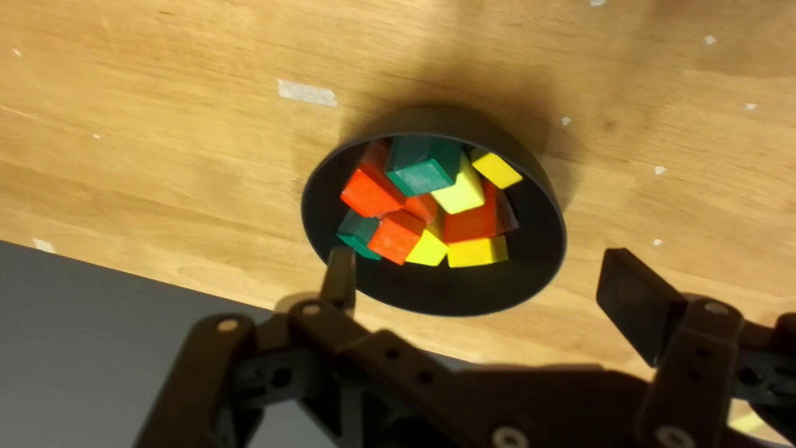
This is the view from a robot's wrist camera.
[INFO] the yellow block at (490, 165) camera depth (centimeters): 29.3
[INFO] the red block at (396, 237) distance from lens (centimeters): 30.9
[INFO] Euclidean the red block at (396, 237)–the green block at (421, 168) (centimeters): 5.6
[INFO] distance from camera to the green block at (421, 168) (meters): 0.275
